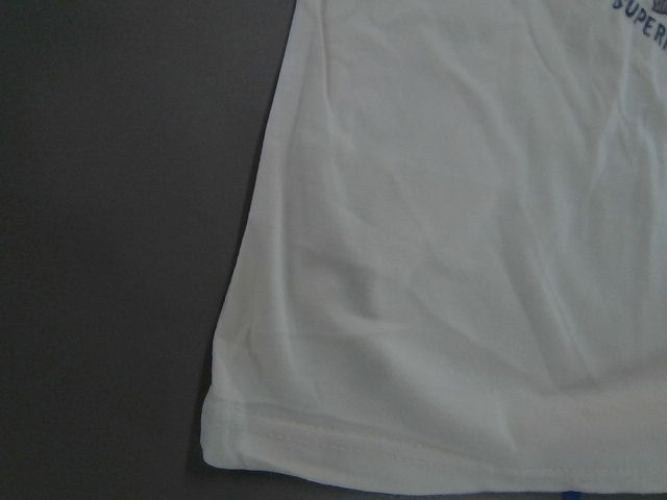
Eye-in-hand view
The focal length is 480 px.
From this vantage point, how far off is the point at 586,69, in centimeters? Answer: Around 22.9 cm.
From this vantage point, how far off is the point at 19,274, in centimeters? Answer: Around 17.1 cm.
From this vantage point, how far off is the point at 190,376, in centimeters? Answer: Around 18.4 cm.
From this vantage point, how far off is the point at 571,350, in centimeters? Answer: Around 21.8 cm.
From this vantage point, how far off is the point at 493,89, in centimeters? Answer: Around 21.7 cm.
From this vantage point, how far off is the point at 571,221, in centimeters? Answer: Around 22.3 cm.
